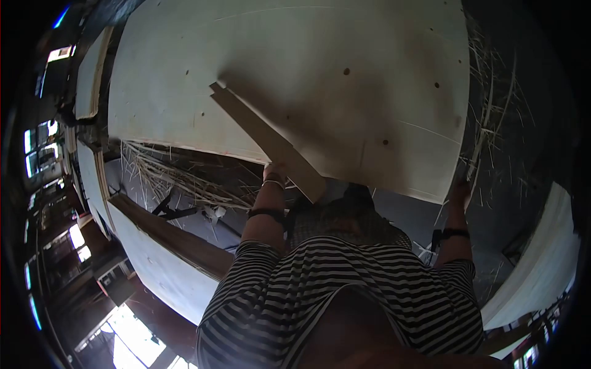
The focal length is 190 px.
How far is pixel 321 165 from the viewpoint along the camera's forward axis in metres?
0.61

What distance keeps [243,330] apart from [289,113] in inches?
23.61

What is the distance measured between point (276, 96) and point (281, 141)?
0.16m

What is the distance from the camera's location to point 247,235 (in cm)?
41.5

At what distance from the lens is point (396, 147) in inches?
21.65

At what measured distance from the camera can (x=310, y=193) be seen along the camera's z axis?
61.4cm

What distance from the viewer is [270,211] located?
46.4 cm

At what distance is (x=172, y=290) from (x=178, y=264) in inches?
20.75

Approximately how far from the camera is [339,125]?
57.0 centimetres

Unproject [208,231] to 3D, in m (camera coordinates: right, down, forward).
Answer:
(-0.900, 0.422, 1.748)

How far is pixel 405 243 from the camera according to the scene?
62.6cm

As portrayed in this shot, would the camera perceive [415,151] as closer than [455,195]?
No

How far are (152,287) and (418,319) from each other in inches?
92.95

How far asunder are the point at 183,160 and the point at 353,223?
1.53 m

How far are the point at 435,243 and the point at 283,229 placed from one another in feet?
1.41

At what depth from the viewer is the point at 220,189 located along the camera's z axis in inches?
58.40

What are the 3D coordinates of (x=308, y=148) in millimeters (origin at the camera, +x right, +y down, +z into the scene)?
(37, -138, 610)

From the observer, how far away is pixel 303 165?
61.7 cm

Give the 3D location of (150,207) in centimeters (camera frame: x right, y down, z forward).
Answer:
(-199.7, 24.1, 199.6)

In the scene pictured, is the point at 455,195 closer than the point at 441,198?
Yes
